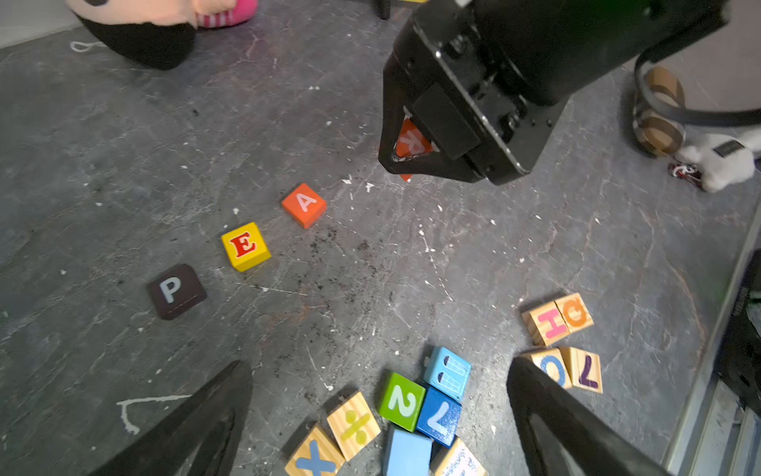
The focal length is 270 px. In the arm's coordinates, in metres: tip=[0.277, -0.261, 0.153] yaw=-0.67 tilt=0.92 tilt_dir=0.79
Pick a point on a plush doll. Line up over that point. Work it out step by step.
Plush doll: at (146, 30)
Where the gripper would land: (355, 369)
Gap right in the picture ≈ -0.212 m
Gap up in the picture ≈ 0.269 m
Picture right, in the arm's axes = (cos(yaw), sin(yaw)) = (cos(-0.67), sin(-0.67)) = (0.784, -0.621)
Picture up, in the arm's axes = (-sin(yaw), cos(yaw)) = (0.621, 0.784)
Move = gap right × picture right + gap up × picture up = -0.212 × (0.784, -0.621) + 0.269 × (0.621, 0.784) = (0.001, 0.343) m
Target = tip + move = (0.277, -0.261) + (0.001, 0.343) = (0.278, 0.082) m
Distance to move = √(0.001² + 0.343²) = 0.343 m
Lined up before moving (within 0.02 m)? 0.343 ≥ 0.02, so no
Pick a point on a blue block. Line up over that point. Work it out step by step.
Blue block: at (448, 372)
Where the gripper would land: (355, 369)
Gap right in the picture ≈ 0.073 m
Gap up in the picture ≈ -0.002 m
Picture right, in the arm's axes = (cos(yaw), sin(yaw)) = (cos(-0.67), sin(-0.67)) = (0.784, -0.621)
Picture up, in the arm's axes = (-sin(yaw), cos(yaw)) = (0.621, 0.784)
Move = gap right × picture right + gap up × picture up = 0.073 × (0.784, -0.621) + (-0.002) × (0.621, 0.784) = (0.056, -0.047) m
Target = tip + move = (0.277, -0.261) + (0.056, -0.047) = (0.333, -0.308) m
Distance to move = √(0.056² + (-0.047)²) = 0.073 m
Lined up before moving (within 0.02 m)? 0.073 ≥ 0.02, so no
